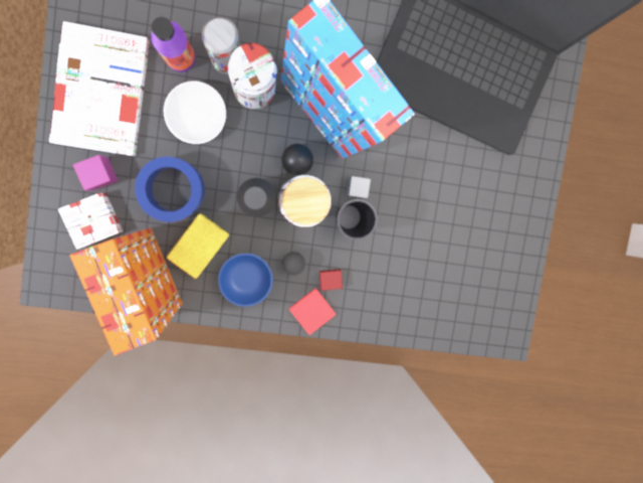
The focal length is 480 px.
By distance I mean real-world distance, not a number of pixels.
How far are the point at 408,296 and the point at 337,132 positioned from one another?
353 mm

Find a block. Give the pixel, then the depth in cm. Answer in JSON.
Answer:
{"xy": [331, 279], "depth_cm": 87.9}

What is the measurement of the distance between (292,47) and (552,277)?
59.08 inches

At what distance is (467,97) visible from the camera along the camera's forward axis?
88.1cm

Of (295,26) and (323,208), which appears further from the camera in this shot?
(323,208)

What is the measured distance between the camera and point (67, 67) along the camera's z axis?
791mm

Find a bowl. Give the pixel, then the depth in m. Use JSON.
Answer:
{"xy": [194, 112], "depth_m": 0.835}

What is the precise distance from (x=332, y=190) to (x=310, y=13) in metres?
0.37

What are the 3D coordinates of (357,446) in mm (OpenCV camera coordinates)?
(82, 475, 1107)

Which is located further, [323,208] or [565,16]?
[565,16]

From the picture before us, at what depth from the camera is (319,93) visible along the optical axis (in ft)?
2.19

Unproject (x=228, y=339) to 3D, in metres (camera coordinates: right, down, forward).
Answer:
(-0.323, 0.340, 1.650)

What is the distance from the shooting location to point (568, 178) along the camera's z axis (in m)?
1.74

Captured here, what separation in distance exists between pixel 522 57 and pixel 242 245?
622 millimetres

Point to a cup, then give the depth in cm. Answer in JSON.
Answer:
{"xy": [357, 219], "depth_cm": 88.8}

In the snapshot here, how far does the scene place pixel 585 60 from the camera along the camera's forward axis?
1698 mm

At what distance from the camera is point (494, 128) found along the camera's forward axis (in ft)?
2.93

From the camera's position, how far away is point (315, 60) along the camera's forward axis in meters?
0.57

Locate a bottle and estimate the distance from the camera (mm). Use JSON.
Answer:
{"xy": [256, 197], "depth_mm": 639}

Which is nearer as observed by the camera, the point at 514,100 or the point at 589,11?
the point at 589,11

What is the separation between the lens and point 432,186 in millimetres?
903
